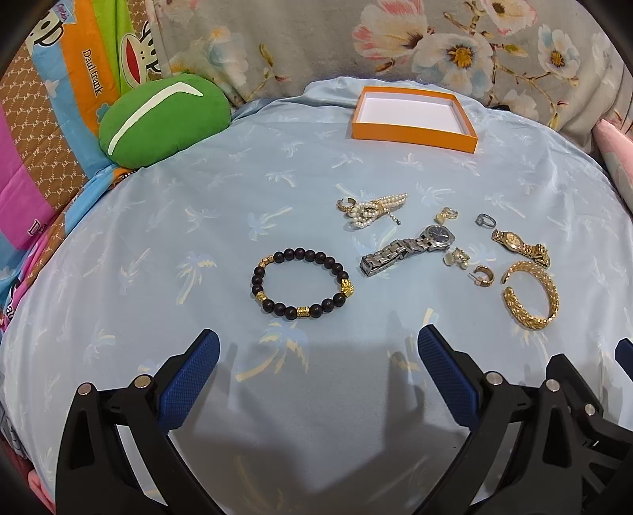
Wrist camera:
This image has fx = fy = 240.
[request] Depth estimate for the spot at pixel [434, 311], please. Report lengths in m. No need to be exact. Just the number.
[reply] 0.14
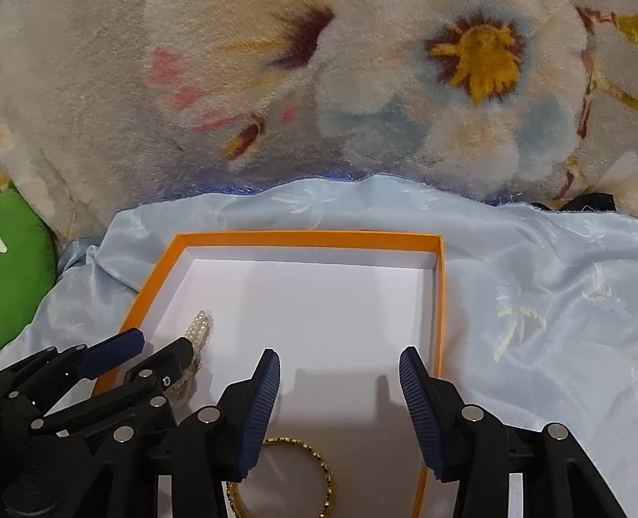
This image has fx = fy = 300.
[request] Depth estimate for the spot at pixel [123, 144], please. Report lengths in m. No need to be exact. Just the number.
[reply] 0.25
